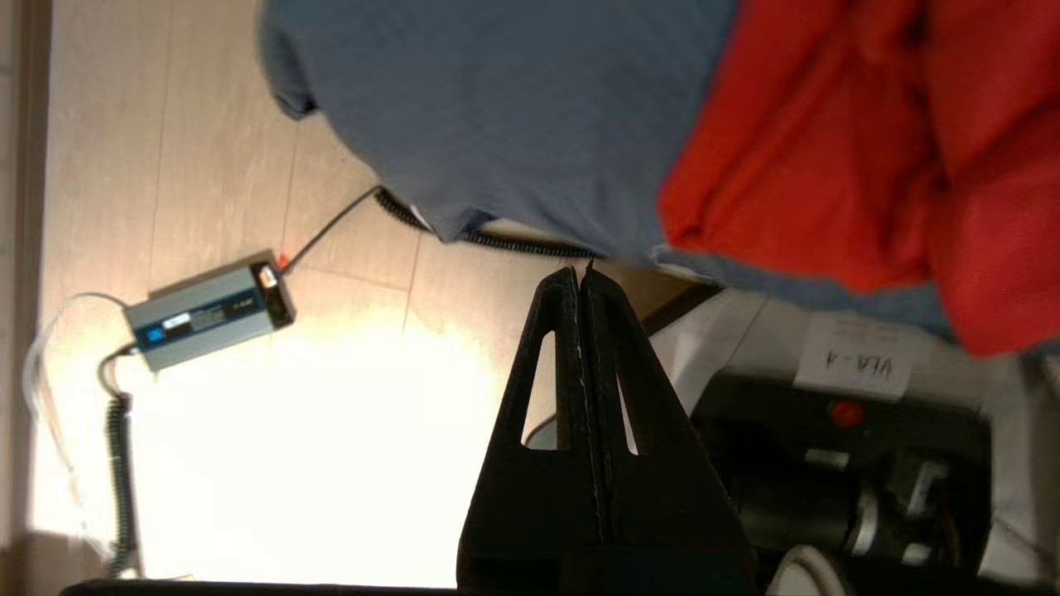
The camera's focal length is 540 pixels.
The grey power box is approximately 11 cm in width.
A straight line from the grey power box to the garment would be 84 cm long.
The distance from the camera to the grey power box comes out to 79 cm.
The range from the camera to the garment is 17 cm.
